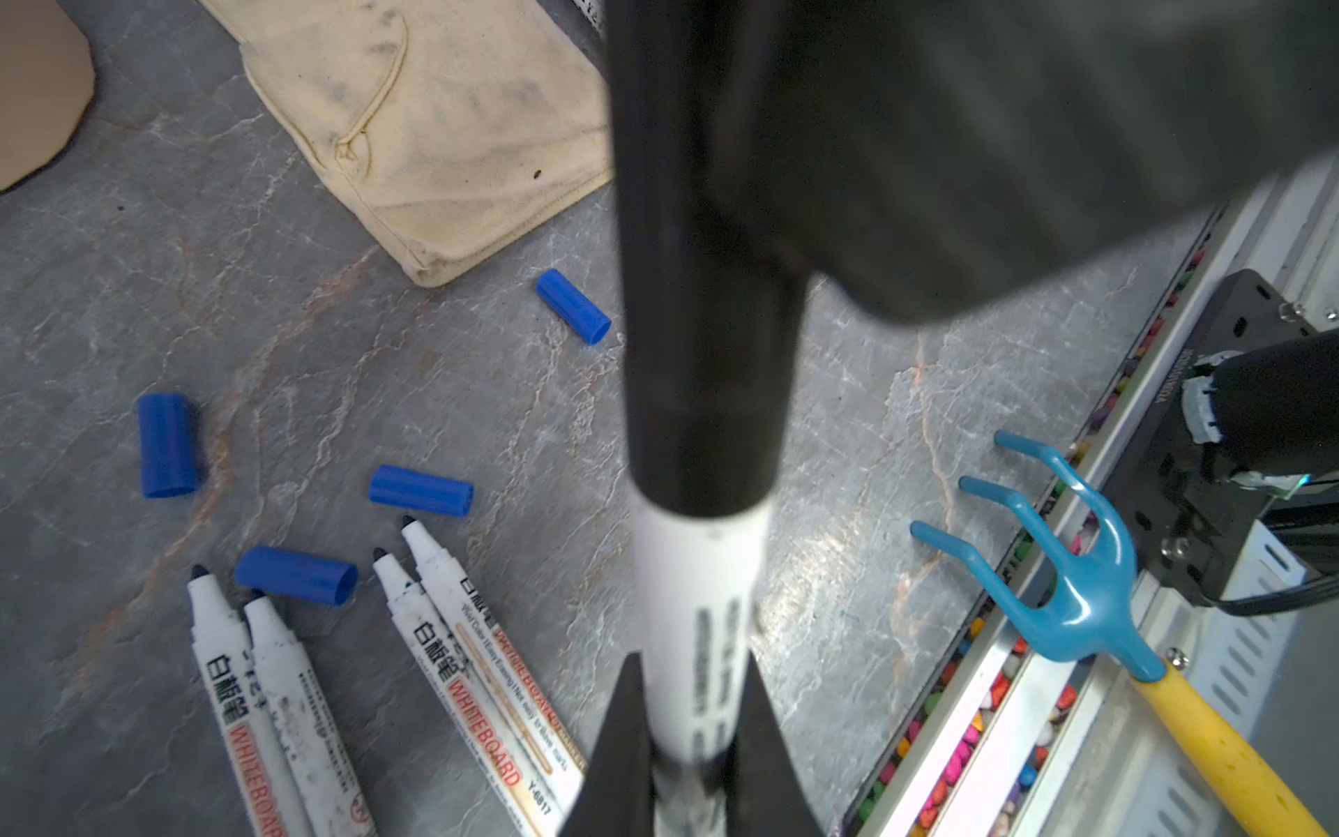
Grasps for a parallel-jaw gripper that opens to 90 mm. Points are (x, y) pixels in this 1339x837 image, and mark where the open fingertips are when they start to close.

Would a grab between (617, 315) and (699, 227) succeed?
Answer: No

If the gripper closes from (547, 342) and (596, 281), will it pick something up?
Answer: Yes

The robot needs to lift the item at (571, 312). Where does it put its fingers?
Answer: [[545, 340], [600, 285]]

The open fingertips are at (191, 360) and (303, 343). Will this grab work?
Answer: No

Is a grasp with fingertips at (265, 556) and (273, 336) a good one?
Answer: No

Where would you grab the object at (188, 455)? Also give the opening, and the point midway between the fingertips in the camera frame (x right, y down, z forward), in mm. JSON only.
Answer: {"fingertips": [[120, 462], [234, 433]], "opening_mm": 36, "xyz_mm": [-186, 12, 175]}

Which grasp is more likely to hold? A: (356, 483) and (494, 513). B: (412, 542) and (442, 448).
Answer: A

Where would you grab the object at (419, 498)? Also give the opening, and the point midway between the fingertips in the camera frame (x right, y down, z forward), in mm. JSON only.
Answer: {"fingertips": [[330, 472], [524, 503]], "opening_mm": 74, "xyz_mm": [-99, 28, 187]}

